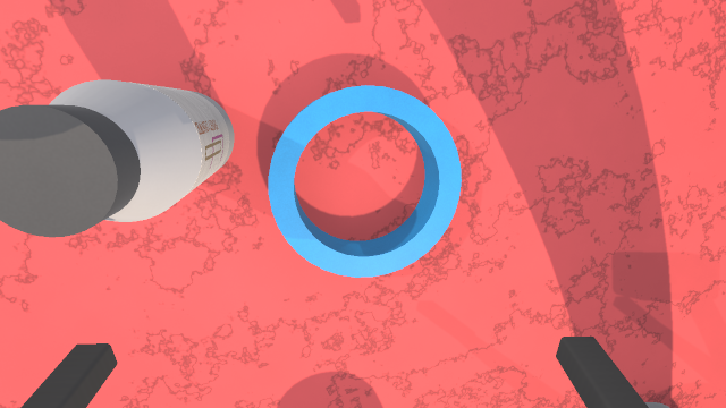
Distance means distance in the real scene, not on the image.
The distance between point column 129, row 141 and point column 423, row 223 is 15cm.
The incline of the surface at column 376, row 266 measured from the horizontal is 0 deg.
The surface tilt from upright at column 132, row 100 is 22 deg.
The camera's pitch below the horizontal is 73 deg.
